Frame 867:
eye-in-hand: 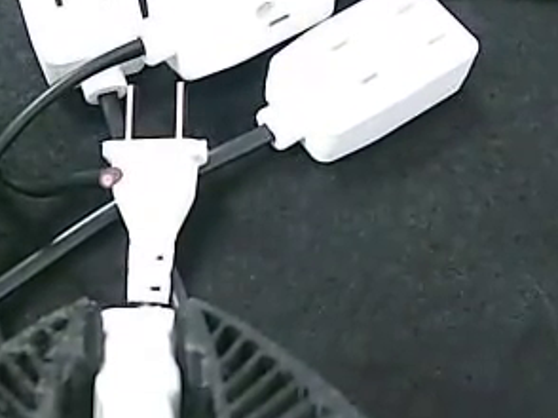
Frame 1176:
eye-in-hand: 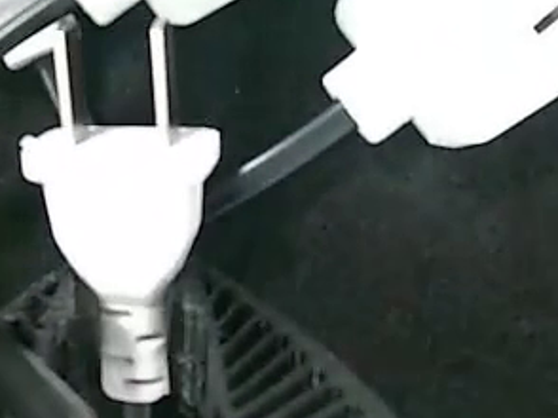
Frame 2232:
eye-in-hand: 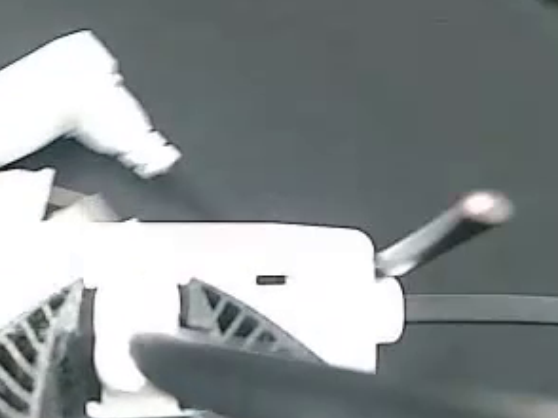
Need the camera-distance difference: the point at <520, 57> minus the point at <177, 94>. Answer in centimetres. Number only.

5.9

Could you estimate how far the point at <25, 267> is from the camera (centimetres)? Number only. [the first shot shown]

20.4

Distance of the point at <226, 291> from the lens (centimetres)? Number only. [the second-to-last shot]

11.7

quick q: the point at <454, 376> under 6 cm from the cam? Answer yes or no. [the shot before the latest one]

no

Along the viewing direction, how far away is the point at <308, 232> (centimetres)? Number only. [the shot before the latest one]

13.0

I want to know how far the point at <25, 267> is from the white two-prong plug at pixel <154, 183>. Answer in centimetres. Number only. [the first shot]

3.8

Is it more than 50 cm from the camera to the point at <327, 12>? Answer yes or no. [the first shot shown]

no

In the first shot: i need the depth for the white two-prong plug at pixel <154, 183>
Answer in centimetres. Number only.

20.0

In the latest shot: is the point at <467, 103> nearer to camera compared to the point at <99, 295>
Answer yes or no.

no

